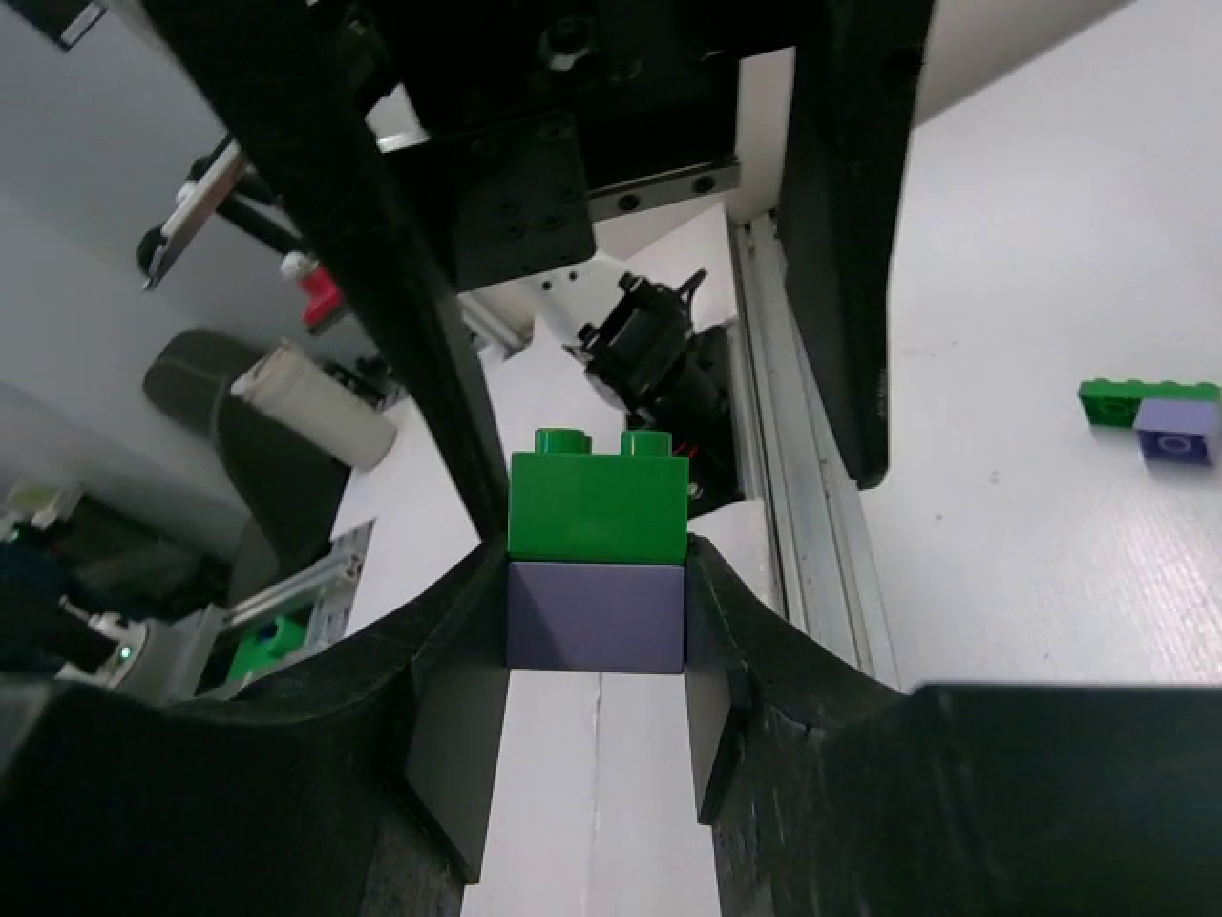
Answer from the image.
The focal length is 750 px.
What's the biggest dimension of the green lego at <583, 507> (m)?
Around 0.032 meters, longest side.
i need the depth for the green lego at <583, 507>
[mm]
135 millimeters or so.
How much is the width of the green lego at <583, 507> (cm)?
Approximately 1.9 centimeters.
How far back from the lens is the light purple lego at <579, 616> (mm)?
About 132 millimeters from the camera.
